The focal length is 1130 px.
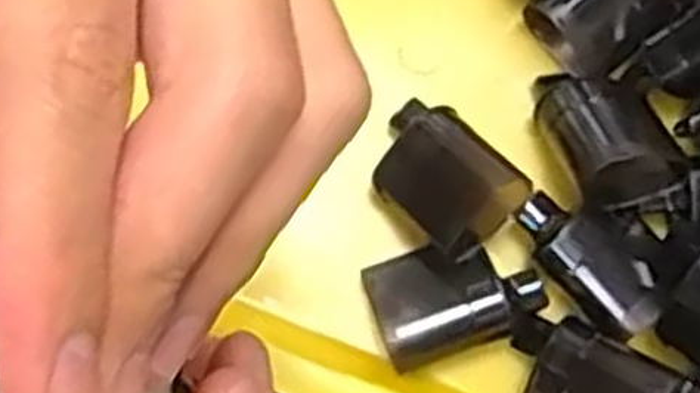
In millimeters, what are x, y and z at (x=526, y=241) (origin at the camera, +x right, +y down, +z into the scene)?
(59, 15, 386)

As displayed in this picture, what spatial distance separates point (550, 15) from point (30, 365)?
0.298m

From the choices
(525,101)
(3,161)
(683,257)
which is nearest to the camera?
(3,161)

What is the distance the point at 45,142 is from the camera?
129 mm

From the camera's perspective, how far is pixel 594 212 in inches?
14.92

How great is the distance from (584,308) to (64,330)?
0.278m

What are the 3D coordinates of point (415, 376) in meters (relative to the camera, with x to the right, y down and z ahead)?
(0.022, 0.060, 0.386)

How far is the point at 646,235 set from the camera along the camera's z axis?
39.4cm

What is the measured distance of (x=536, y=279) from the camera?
0.381 meters

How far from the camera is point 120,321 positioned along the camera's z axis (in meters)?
0.141

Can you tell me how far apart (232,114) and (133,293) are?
0.026 m

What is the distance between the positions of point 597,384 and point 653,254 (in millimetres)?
52

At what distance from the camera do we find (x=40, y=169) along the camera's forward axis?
12.9 centimetres

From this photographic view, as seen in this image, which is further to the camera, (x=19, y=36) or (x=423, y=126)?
(x=423, y=126)

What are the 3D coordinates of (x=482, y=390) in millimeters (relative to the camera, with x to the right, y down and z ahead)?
(44, 65, 388)

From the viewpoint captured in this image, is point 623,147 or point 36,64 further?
point 623,147

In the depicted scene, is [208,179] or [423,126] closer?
[208,179]

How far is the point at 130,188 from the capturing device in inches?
5.51

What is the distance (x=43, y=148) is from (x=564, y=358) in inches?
10.68

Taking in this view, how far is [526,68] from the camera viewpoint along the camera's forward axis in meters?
0.414

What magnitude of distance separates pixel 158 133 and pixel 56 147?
1.5 centimetres

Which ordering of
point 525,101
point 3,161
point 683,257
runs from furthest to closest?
1. point 525,101
2. point 683,257
3. point 3,161

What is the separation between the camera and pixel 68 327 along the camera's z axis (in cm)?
12.9
